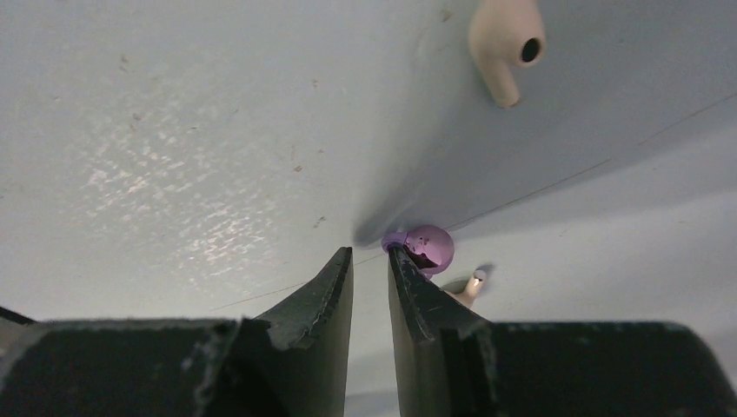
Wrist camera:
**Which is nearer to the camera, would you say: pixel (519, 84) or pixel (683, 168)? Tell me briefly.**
Pixel (519, 84), by the look of it.

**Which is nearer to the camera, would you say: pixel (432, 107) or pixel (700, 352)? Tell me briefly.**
Pixel (700, 352), by the look of it.

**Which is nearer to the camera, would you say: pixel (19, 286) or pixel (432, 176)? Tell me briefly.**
Pixel (432, 176), by the look of it.

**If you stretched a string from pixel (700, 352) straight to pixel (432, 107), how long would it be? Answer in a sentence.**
It comes to 3.4 inches.

